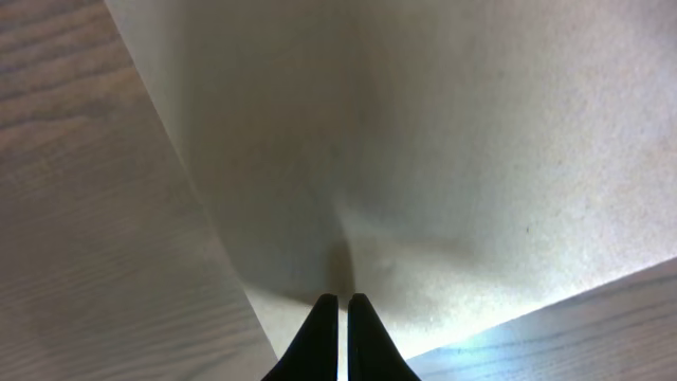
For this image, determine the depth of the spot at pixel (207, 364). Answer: Around 25.3 cm.
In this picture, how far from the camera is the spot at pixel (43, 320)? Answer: Close to 24.3 cm.
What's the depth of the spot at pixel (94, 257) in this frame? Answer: Estimated at 22.9 cm.
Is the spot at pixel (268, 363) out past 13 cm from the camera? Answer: yep
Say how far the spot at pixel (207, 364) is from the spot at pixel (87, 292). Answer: About 9.8 cm, straight-line.
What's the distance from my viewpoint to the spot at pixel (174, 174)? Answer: I'd say 21.3 cm.
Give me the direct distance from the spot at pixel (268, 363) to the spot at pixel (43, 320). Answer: About 16.2 cm apart.
